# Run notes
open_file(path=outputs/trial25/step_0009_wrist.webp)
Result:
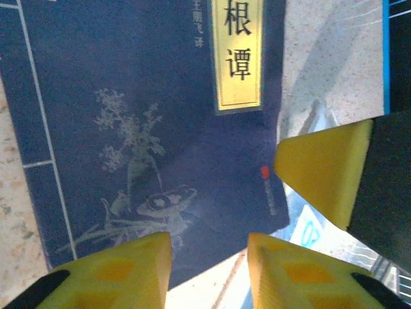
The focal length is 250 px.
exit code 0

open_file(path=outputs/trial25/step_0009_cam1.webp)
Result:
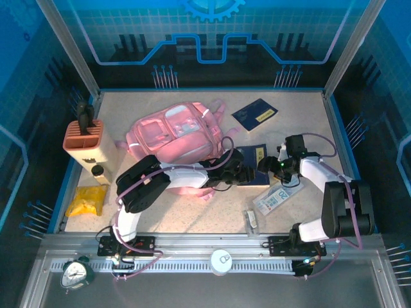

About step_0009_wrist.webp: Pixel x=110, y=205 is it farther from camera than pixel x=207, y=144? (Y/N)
N.
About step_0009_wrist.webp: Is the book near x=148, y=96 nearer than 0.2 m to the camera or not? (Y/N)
Y.
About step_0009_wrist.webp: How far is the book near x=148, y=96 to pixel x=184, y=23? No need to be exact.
0.04 m.
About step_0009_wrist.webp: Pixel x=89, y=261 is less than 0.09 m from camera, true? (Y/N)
Y.
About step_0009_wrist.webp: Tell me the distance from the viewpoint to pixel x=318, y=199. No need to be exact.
0.09 m.
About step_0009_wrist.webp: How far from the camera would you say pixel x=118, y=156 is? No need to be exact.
0.10 m.
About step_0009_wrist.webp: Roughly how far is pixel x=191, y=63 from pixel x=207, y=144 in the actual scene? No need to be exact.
0.04 m.
